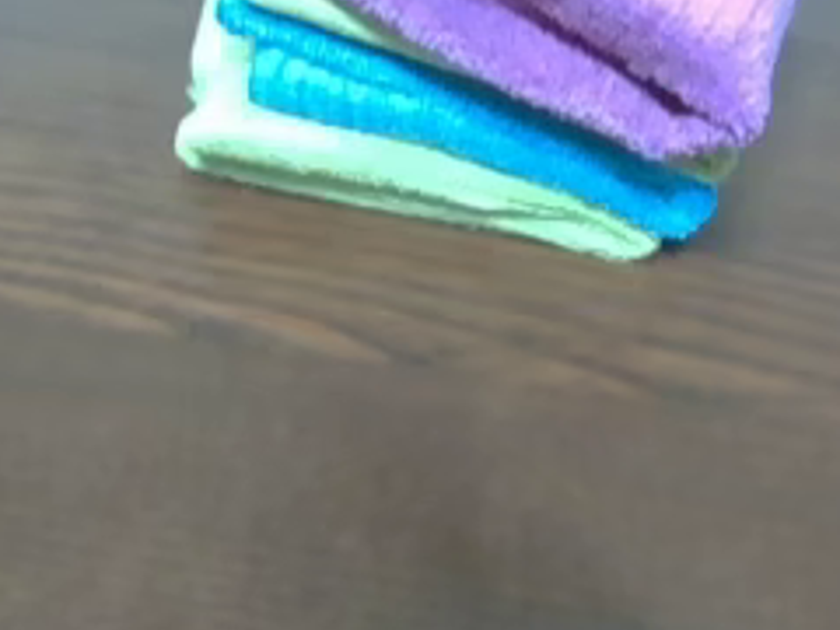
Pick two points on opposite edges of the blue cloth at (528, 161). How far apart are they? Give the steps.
Real span ~ 14.2 cm
Edges: (257, 48), (693, 230)
Span in pixels = sqrt((693 - 257)**2 + (230 - 48)**2) = 472 px
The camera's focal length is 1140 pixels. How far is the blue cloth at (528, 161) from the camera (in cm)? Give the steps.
Depth = focal length * real span / span in pixels = 1140 * 14.2 / 472 = 34.3 cm
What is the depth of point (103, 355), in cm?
31.6
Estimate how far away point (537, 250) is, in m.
0.362
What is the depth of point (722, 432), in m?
0.314
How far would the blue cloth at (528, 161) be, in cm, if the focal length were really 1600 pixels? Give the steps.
Depth = focal length * real span / span in pixels = 1600 * 14.2 / 472 = 48.1 cm
